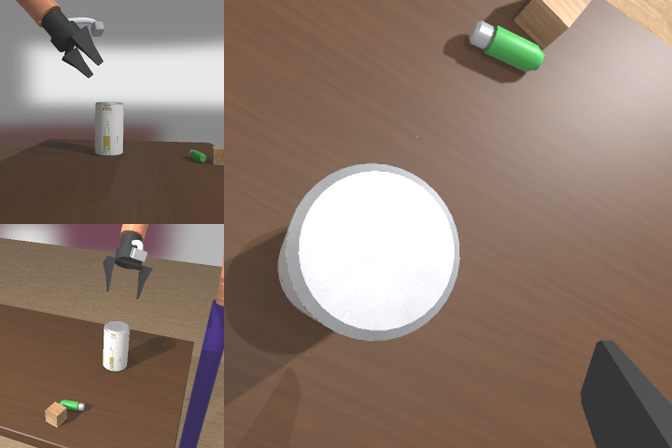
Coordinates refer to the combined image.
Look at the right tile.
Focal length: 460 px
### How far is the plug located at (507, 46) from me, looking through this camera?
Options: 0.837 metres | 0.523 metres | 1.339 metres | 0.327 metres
0.327 metres

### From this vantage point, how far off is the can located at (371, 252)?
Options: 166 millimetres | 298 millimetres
166 millimetres

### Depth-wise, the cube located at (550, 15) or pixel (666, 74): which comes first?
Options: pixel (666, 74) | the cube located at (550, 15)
the cube located at (550, 15)

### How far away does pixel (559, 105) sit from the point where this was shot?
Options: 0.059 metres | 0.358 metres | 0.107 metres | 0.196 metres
0.358 metres

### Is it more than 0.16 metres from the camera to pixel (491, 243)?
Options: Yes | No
Yes

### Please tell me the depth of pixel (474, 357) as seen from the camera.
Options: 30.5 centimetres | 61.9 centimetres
30.5 centimetres

